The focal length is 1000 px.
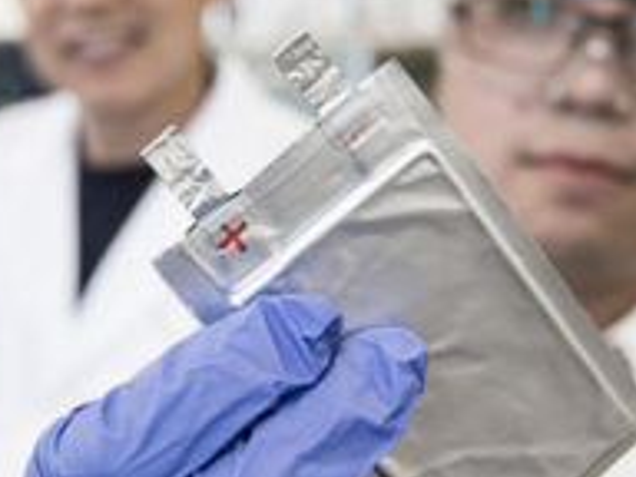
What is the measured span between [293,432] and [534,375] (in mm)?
75

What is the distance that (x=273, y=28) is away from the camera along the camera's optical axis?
1375 millimetres

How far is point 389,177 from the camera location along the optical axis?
0.27m

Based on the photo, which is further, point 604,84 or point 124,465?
point 604,84

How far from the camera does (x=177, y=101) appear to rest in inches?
24.8

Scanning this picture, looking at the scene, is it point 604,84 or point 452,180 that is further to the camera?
point 604,84

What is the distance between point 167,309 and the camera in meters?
0.41

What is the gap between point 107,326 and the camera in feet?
1.59

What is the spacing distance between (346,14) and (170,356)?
0.93 meters

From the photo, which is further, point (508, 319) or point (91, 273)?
point (91, 273)

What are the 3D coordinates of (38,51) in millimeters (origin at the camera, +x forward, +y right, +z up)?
(738, -208, 139)

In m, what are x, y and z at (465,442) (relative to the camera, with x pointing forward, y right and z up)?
(0.31, 0.05, -0.06)

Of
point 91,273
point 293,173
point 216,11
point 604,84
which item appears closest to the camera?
point 293,173

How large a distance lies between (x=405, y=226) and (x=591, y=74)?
0.32 meters

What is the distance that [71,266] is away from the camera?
691 millimetres

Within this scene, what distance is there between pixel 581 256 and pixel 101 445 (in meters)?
0.33

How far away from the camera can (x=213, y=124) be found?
0.57 m

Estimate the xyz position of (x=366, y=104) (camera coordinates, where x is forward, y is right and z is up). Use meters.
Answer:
(0.27, 0.01, 0.04)

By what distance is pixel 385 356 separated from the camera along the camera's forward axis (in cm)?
29

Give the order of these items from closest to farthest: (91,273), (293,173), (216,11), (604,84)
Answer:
(293,173)
(604,84)
(91,273)
(216,11)

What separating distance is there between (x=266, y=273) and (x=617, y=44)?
360 mm

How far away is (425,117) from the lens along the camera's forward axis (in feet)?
0.89

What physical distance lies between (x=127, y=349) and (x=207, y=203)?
182 mm
